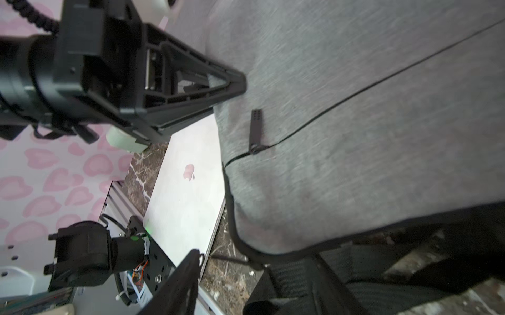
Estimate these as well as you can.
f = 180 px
Does the end effector need a leftward or rightward shift to align with the black strap at (x=294, y=283)? Reply in plain English.
From the hand's current position, the black strap at (x=294, y=283) is to the right.
Distance the end effector must still advance to draw even with the black strap at (x=294, y=283) (centimetres)? Roughly is fine. Reply in plain English.
The approach-axis offset between the TCP and the black strap at (x=294, y=283) is 6 centimeters.
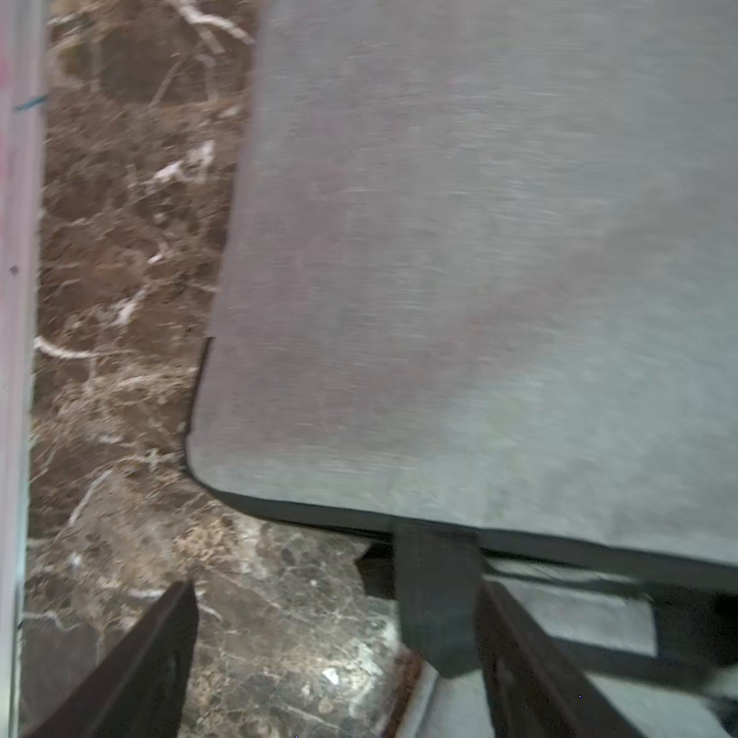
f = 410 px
Does the end effector need a leftward or rightward shift to align with the black handle strap at (x=434, y=606)? Reply in plain English.
From the hand's current position, the black handle strap at (x=434, y=606) is to the right.
Distance the end effector must still advance to draw even with the black handle strap at (x=434, y=606) (centimetres)? Roughly is fine. Reply in plain English.
The approach-axis offset between the TCP and the black handle strap at (x=434, y=606) is 4 centimeters.
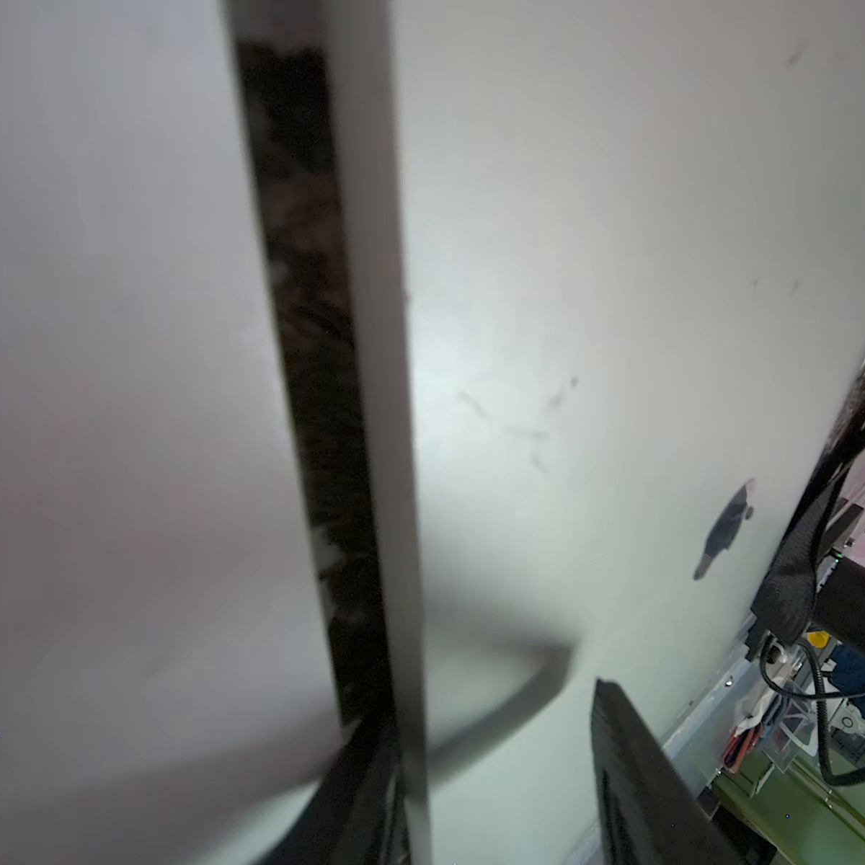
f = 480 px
Does the end effector need a leftward or rightward shift to align with the flat silver closed laptop at (x=610, y=300)? Reply in plain English.
From the hand's current position, the flat silver closed laptop at (x=610, y=300) is to the right.
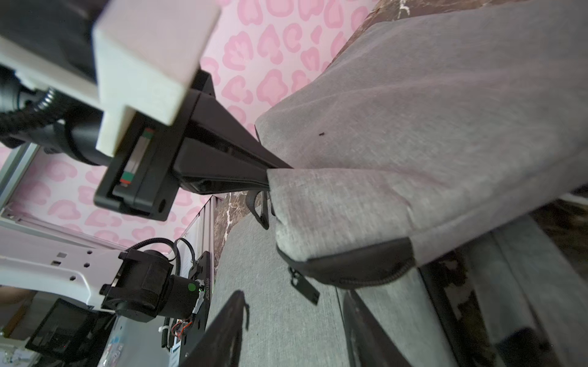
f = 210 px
Does the end effector need a leftward or rightward shift to align with the laptop bag at (x=397, y=142)? Reply in plain English.
From the hand's current position, the laptop bag at (x=397, y=142) is to the right.
